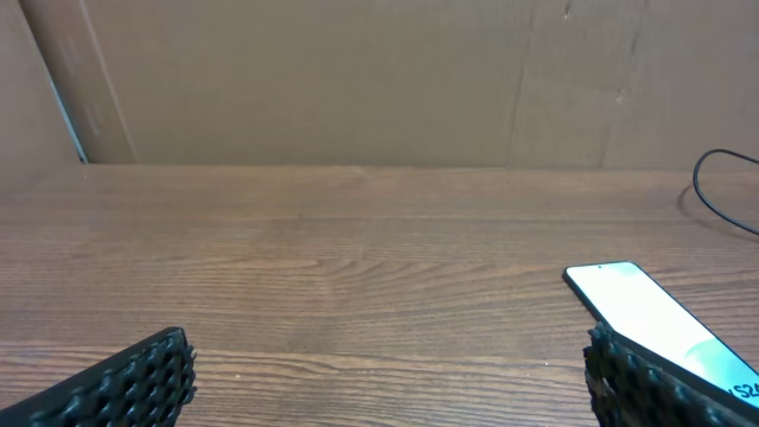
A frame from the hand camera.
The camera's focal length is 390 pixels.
What distance is the phone from the camera at, in centimeters? Return JSON.

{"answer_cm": 34}

Left/right offset of the phone with respect to the end effector, in centimeters? Return JSON. Positive means right.

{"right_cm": 22}

